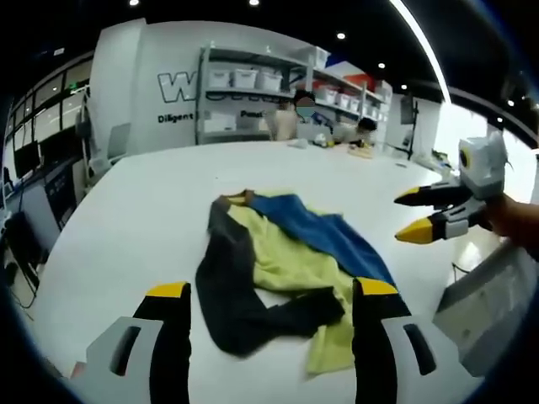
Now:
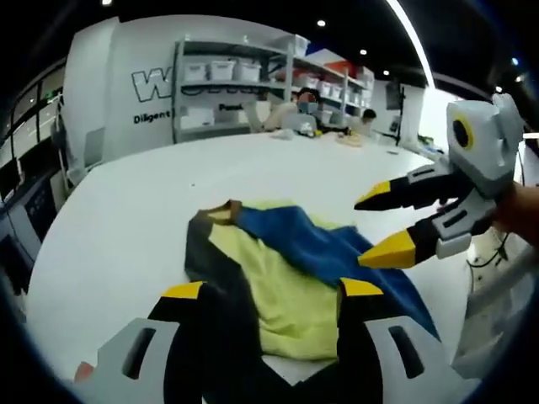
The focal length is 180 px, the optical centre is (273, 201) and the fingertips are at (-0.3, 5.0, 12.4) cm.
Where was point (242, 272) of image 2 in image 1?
[248, 233]
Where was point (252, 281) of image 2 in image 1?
[255, 239]
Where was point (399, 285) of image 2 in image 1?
[370, 259]
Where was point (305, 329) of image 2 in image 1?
[287, 272]
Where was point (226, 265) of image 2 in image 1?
[238, 230]
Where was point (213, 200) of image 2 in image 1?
[232, 189]
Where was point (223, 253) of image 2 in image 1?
[237, 222]
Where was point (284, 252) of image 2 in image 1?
[281, 225]
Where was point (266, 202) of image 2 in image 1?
[272, 191]
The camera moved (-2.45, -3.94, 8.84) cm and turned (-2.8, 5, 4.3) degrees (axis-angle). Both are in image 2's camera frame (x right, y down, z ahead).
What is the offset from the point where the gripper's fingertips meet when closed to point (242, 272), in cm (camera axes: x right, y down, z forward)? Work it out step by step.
Same point in image 1: (248, 233)
Lens distortion: too large to triangulate
Depth ≈ 18.7 cm
Right of the camera ≈ -3.5 cm
Down from the camera ≈ 7.9 cm
Offset = (right, down, depth) - fingertips = (-3.5, 7.9, 18.7) - (-0.3, 5.0, 12.4) = (-3.2, 2.9, 6.3) cm
Is that point where the fingertips would close? no
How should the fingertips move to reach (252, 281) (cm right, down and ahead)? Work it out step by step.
Same point in image 1: (255, 239)
Lens distortion: too large to triangulate
Depth ≈ 18.3 cm
Right of the camera ≈ -2.4 cm
Down from the camera ≈ 8.8 cm
Offset = (right, down, depth) - fingertips = (-2.4, 8.8, 18.3) - (-0.3, 5.0, 12.4) = (-2.1, 3.8, 5.9) cm
Is that point where the fingertips would close? no
